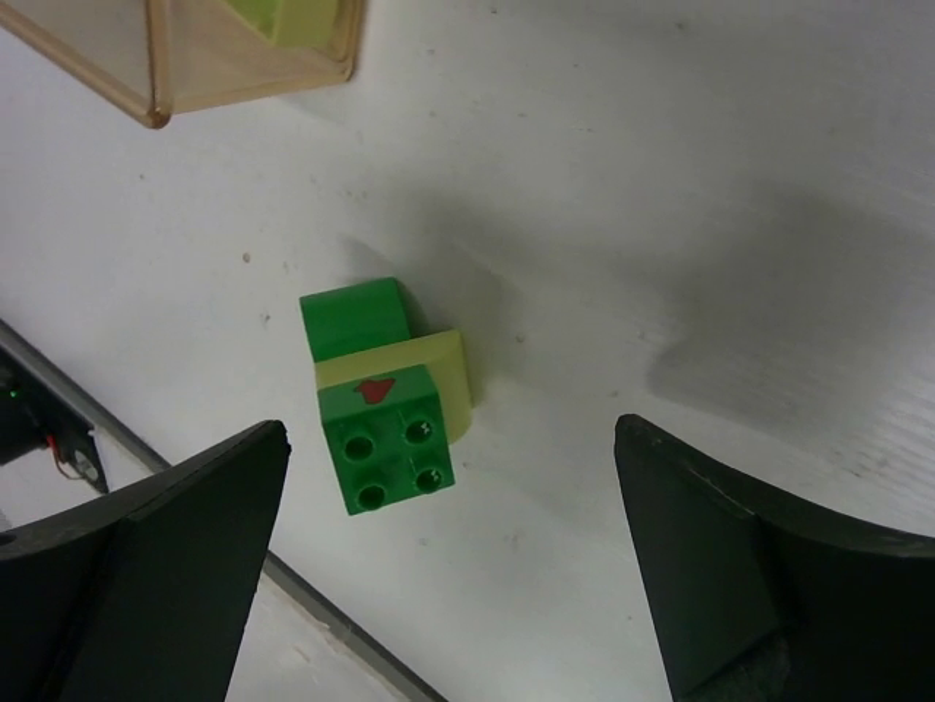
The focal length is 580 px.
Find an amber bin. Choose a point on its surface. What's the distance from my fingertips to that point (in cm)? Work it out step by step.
Where the fingertips would meet: pixel (450, 430), depth ≈ 14.9 cm
Amber bin: pixel (161, 57), depth ≈ 11.6 cm
Forward = object depth − fingertip depth = 11.6 − 14.9 = -3.3 cm
Right of the fingertips ≈ -5.8 cm
Down from the fingertips ≈ -8.0 cm
Straight-line distance = √(forward² + right² + down²) = √((-3.3)² + (-5.8)² + (-8.0)²) = 10.4 cm
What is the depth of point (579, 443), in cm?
18.1
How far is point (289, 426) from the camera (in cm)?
28.0
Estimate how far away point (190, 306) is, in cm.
28.4
